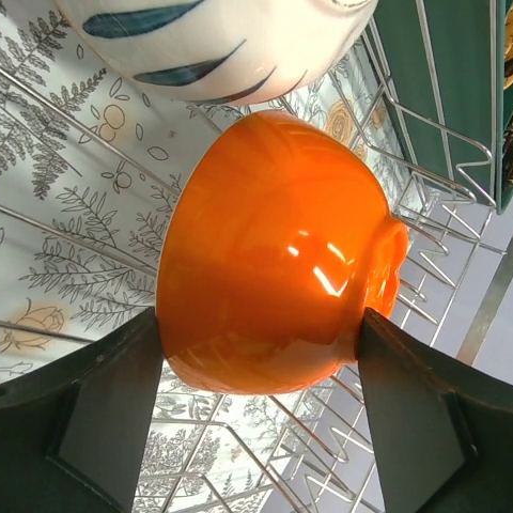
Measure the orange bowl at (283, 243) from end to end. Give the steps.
Real size ~ 8.6 cm
Edge pixels: (251, 393), (313, 128)
Size in the image = sqrt((313 - 251)**2 + (393 - 128)**2) = 272 px
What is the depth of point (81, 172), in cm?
14.9
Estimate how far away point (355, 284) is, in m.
0.123
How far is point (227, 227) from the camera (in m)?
0.113
